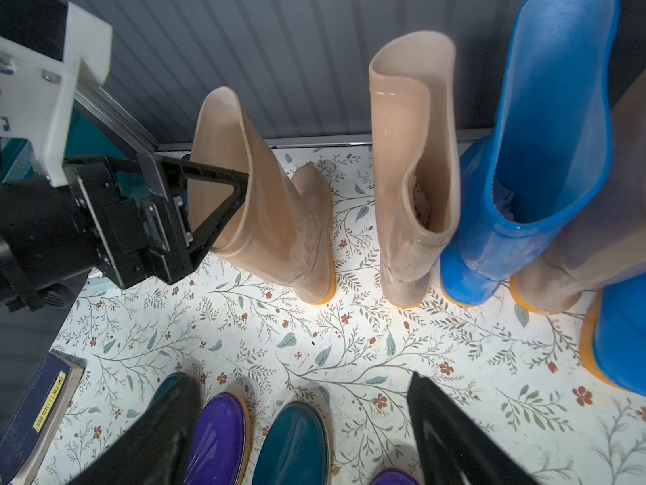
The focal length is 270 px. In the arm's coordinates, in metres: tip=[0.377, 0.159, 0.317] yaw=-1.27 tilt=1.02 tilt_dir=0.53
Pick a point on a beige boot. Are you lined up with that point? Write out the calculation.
Beige boot: pixel (412, 68)
Where the gripper would land, going straight down: (388, 401)
Offset right in the picture: about 0.066 m
Offset up in the picture: about 0.194 m
Picture right, in the arm's axes = (cos(yaw), sin(yaw)) = (cos(-1.27), sin(-1.27)) = (0.296, -0.955)
Picture up, in the arm's axes = (-sin(yaw), cos(yaw)) = (0.955, 0.296)
Move = offset right * picture right + offset up * picture up = 0.066 * (0.296, -0.955) + 0.194 * (0.955, 0.296) = (0.205, -0.006) m
New position = tip + move = (0.377, 0.159) + (0.205, -0.006) = (0.582, 0.153) m
Length of the move = sqrt(0.205^2 + (-0.006)^2) = 0.205 m
Lined up (within 0.02 m)? 0.205 >= 0.02, so no
